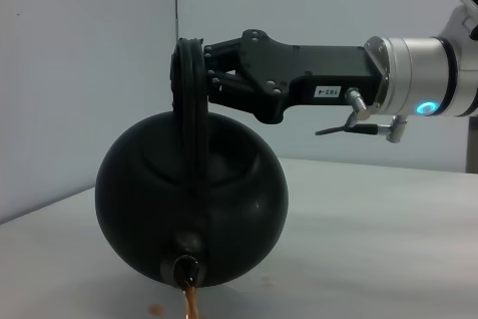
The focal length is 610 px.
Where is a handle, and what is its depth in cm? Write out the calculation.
Position in the image: (186, 91)
Endpoints: (187, 39), (194, 181)
Apparent size = √((194 - 187)² + (181 - 39)²) = 142 px
Actual size ≈ 8.4 cm
Distance from the camera = focal length × actual size / apparent size = 610 × 8.4 / 142 = 36.1 cm
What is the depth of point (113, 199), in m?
0.369
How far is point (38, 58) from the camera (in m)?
0.669
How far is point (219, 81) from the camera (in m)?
0.385
